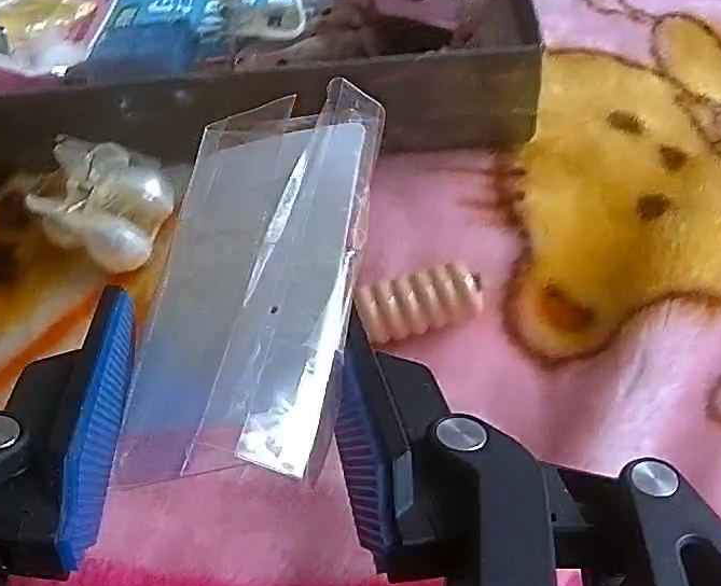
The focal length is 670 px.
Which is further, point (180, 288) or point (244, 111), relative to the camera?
point (244, 111)

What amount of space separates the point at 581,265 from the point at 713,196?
55 millimetres

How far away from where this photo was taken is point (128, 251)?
206 mm

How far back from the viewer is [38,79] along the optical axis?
259 millimetres

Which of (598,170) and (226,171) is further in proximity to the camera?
(598,170)

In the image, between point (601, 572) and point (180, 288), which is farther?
point (180, 288)

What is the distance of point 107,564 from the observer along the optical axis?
0.159 meters

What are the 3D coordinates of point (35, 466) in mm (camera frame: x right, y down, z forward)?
(-39, 24, 74)

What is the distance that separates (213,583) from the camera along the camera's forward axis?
15.7 cm

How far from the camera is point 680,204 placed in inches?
7.99

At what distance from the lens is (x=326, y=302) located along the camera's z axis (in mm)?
116

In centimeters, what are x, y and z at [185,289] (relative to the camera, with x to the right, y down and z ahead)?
(-3.3, 0.0, 12.5)

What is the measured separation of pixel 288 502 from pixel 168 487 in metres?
0.034

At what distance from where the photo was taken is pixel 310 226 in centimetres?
12.5

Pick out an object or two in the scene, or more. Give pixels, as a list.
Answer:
- peach spiral hair tie (419, 293)
- clear plastic packet (263, 277)

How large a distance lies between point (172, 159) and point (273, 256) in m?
0.133

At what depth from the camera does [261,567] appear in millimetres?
159

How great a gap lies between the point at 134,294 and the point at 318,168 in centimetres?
10.8
